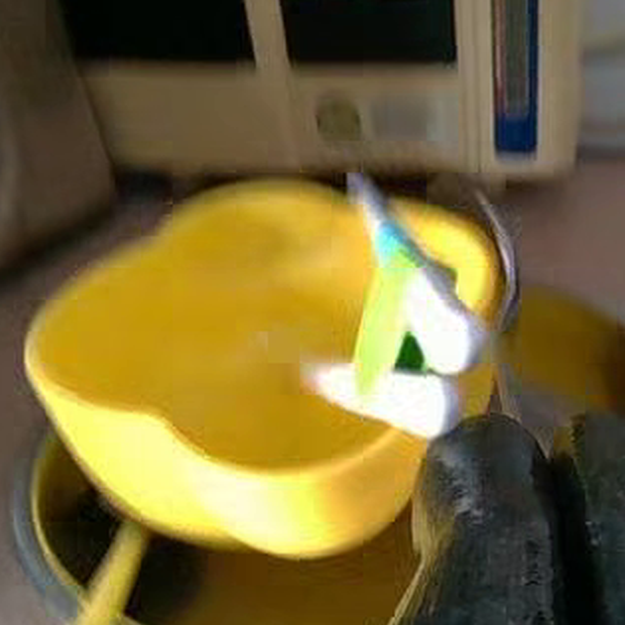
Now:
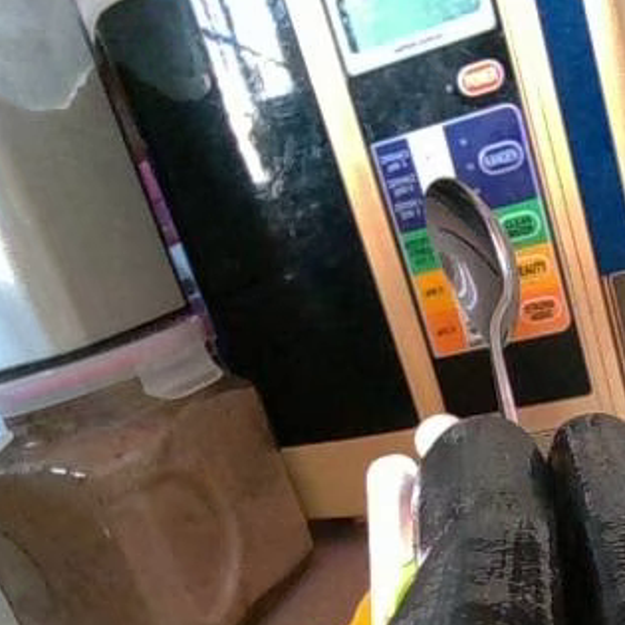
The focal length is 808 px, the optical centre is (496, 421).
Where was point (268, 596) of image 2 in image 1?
[52, 233]
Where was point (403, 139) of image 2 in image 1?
out of view
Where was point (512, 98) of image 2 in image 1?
out of view
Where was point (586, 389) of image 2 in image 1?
[450, 58]
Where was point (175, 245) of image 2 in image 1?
out of view
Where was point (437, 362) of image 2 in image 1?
out of view
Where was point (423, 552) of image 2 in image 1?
on the gripper
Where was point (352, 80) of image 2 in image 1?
out of view
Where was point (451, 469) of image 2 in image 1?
on the gripper
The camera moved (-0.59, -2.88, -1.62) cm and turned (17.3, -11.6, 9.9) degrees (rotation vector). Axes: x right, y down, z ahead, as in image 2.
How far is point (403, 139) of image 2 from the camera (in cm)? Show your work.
Same point in image 1: out of view, so can't triangulate
Estimated depth: about 34.4 cm
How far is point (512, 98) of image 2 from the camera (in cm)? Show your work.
Same point in image 1: out of view, so can't triangulate
Estimated depth: about 32.9 cm
